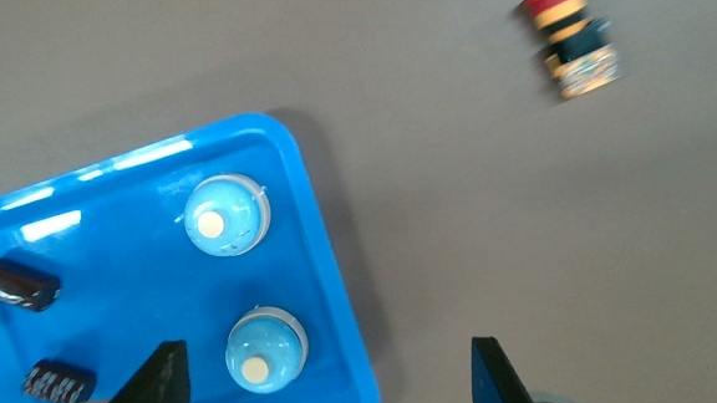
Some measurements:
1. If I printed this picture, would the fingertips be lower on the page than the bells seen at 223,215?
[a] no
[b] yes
b
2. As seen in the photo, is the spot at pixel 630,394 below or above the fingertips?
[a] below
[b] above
a
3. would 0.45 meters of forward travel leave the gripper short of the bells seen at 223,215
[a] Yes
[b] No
b
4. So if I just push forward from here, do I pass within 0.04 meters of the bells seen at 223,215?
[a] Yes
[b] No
b
